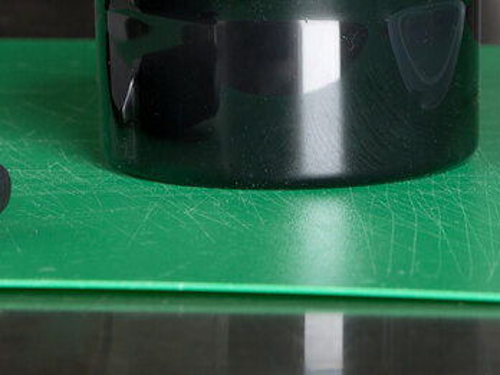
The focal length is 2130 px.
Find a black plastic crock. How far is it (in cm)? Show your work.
Pixel: (285, 62)
Edges: (98, 59), (477, 65)
Size in pixels = √((477 - 98)² + (65 - 59)²) = 379 px
Physical size ≈ 11.9 cm
Depth = focal length · physical size / size in pixels = 2130 · 11.9 / 379 = 66.9 cm
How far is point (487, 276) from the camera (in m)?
0.587
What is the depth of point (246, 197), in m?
0.664
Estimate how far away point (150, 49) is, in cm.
67.9
